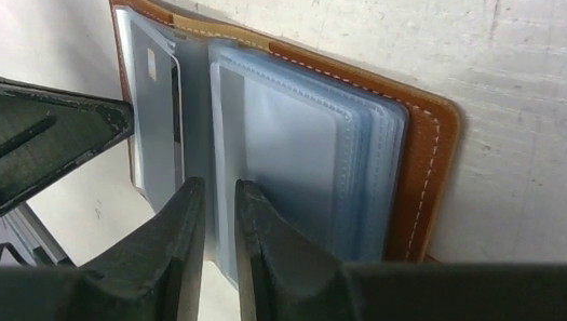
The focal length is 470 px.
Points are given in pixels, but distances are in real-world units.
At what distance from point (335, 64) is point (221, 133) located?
0.151ft

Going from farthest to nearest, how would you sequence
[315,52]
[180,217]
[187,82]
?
1. [187,82]
2. [315,52]
3. [180,217]

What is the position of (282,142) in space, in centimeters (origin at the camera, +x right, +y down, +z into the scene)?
(-0.1, -0.5, 12.8)

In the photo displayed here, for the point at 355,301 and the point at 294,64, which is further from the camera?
the point at 294,64

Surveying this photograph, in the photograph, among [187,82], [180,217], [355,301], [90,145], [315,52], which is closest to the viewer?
[355,301]

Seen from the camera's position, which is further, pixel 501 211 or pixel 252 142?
pixel 252 142

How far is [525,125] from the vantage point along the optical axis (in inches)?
3.81

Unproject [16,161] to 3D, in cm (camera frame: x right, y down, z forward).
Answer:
(-11.8, 0.1, 19.5)

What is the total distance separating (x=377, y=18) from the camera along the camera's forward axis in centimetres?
11.1

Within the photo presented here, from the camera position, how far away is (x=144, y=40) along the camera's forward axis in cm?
17.2

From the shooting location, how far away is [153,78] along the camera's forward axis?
0.172 m

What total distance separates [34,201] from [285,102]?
46.1cm

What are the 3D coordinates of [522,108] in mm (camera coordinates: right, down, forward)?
(46, -10, 96)

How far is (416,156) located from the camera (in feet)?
0.369

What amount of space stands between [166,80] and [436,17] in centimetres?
9.5

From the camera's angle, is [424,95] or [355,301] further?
[424,95]

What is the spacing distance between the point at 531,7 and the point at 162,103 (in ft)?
0.403

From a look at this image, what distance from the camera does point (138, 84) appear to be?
18.9 cm

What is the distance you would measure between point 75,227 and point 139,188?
187 millimetres

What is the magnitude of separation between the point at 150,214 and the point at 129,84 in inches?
3.22

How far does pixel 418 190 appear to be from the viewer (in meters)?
0.115

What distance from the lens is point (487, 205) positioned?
109 mm

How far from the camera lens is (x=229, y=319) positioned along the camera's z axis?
0.223 metres
